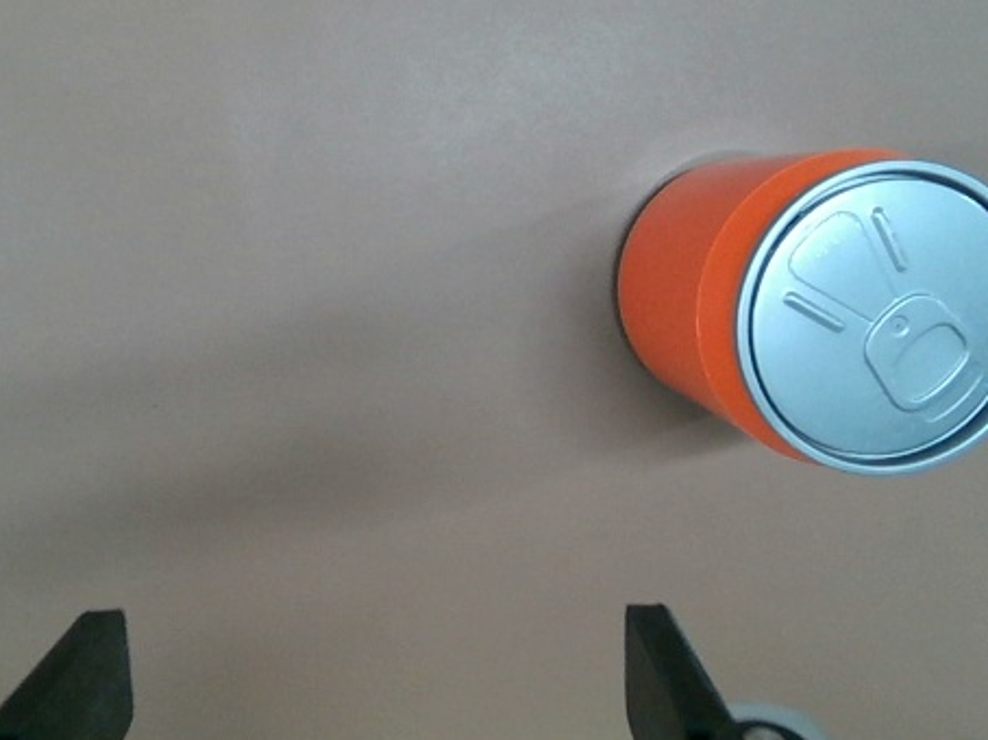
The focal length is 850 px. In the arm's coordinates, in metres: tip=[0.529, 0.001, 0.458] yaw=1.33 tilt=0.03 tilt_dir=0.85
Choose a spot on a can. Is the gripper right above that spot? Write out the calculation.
Can: at (847, 299)
Going straight down, the gripper lands at: (399, 313)
Error right in the image ~ 0.235 m
Error up in the image ~ 0.029 m
Image right, in the arm's axes = (cos(yaw), sin(yaw)) = (cos(1.33), sin(1.33)) = (0.238, 0.971)
Image up, in the arm's axes = (-sin(yaw), cos(yaw)) = (-0.971, 0.238)
Move = error right * image right + error up * image up = 0.235 * (0.238, 0.971) + 0.029 * (-0.971, 0.238) = (0.028, 0.235) m
Goal = tip + move = (0.529, 0.001) + (0.028, 0.235) = (0.557, 0.236) m
Length of the move = sqrt(0.028**2 + 0.235**2) = 0.237 m
Lined up (within 0.02 m)? 0.237 >= 0.02, so no
